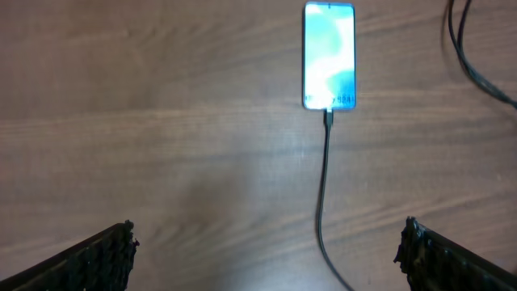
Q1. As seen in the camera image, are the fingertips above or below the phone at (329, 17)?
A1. The fingertips appear below the phone at (329, 17) in the camera image.

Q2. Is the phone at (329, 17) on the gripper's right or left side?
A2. Going by the photo, right.

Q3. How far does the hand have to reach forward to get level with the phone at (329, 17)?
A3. Close to 357 mm.

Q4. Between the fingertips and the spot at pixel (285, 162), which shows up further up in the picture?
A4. The spot at pixel (285, 162) is further up in the picture.

